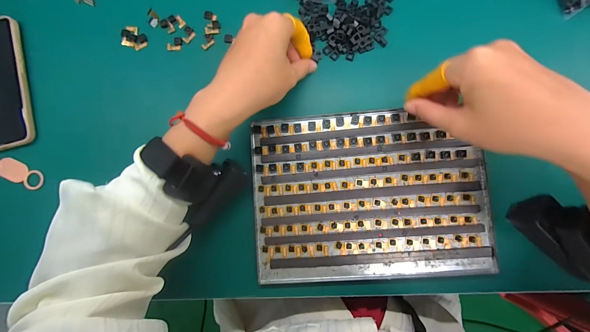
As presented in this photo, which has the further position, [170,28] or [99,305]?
[170,28]

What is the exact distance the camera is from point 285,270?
11.56 inches

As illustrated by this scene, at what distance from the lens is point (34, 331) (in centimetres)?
17.4

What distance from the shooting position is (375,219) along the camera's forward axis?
289 millimetres

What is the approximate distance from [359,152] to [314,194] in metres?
0.069

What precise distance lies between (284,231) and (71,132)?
289mm

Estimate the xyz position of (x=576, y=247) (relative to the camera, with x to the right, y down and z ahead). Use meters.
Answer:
(0.208, 0.061, 0.196)

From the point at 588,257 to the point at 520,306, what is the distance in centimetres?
91.3

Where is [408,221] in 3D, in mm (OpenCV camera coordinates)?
(121, 60, 286)

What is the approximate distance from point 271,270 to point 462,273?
0.671 feet

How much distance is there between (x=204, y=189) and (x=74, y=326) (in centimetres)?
12.8

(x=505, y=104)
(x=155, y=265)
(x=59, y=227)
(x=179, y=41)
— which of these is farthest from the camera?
(x=179, y=41)

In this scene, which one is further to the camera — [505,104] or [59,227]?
[59,227]

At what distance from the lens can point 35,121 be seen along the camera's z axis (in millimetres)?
325

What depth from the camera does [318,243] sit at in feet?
0.956

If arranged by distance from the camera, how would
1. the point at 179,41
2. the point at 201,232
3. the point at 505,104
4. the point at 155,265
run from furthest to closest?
the point at 179,41, the point at 201,232, the point at 155,265, the point at 505,104

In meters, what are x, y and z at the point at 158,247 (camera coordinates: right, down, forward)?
(-0.118, 0.071, 0.230)

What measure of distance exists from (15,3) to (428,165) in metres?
0.550

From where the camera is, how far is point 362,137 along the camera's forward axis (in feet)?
0.972

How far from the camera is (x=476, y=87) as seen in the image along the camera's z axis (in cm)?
19.0

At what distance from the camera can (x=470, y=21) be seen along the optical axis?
1.074ft

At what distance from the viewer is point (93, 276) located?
7.58 inches
